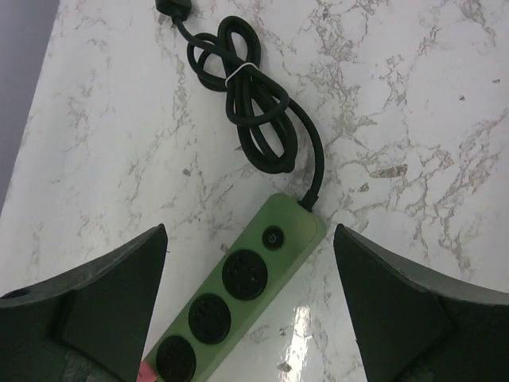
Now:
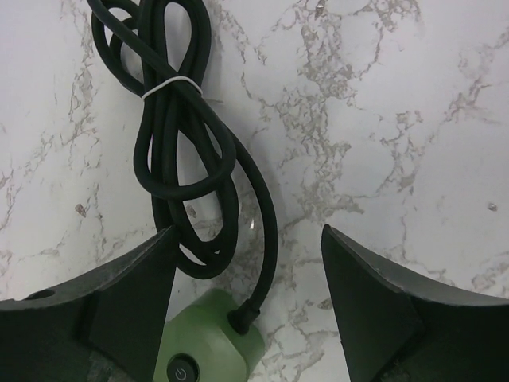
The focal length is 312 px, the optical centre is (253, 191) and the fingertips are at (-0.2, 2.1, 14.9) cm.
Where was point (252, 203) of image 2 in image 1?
[302, 137]
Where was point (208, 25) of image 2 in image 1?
[257, 40]
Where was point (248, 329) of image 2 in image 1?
[312, 210]
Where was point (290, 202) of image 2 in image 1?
[327, 130]
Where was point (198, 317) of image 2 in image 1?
[280, 201]
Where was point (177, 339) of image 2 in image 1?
[268, 217]
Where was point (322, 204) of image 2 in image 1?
[348, 125]
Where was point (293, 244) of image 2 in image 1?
[333, 155]
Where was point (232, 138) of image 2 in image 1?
[283, 90]
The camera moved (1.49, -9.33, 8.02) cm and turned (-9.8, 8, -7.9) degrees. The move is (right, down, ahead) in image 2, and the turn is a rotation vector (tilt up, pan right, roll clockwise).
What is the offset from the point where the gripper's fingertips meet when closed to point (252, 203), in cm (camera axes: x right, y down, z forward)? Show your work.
In image 1: (302, 137)
Lens distortion: small
With the camera's turn undone = (302, 137) rotated by (9.8, -8, 7.9) degrees = (270, 86)
Disparity in y = 86 − 203 = -117 px
Pixels from centre = 86 − 191 = -105 px
Depth = (focal length × move down − pixels from centre × move ahead) / disparity = (312 × (-9.33) − (-105) × 8.02) / (-117) = (-2910.96 − (-842.1)) / (-117) = -2068.86 / (-117) = 17.7 cm
Right of the camera = (x − centre x) × depth / focal length = (252 − 253) × 17.7 / 312 = -0.1 cm
Down from the camera = (y − centre y) × depth / focal length = (203 − 191) × 17.7 / 312 = 0.7 cm
Offset = (right, down, depth) − fingertips = (-0.1, 0.7, 17.7) − (-0.2, 2.1, 14.9) = (0.1, -1.4, 2.8) cm
If I closed now, would that point be between the fingertips? no
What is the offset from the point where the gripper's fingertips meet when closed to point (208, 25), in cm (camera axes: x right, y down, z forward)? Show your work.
In image 1: (257, 40)
Lens distortion: small
With the camera's turn undone = (257, 40) rotated by (9.8, -8, 7.9) degrees = (238, -34)
Disparity in y = -34 − 25 = -59 px
Pixels from centre = -34 − 191 = -225 px
Depth = (focal length × move down − pixels from centre × move ahead) / disparity = (312 × (-9.33) − (-225) × 8.02) / (-59) = (-2910.96 − (-1804.5)) / (-59) = -1106.46 / (-59) = 18.8 cm
Right of the camera = (x − centre x) × depth / focal length = (208 − 253) × 18.8 / 312 = -2.7 cm
Down from the camera = (y − centre y) × depth / focal length = (25 − 191) × 18.8 / 312 = -10.0 cm
Offset = (right, down, depth) − fingertips = (-2.7, -10.0, 18.8) − (-0.2, 2.1, 14.9) = (-2.5, -12.1, 3.9) cm
If I closed now, would that point be between the fingertips? no
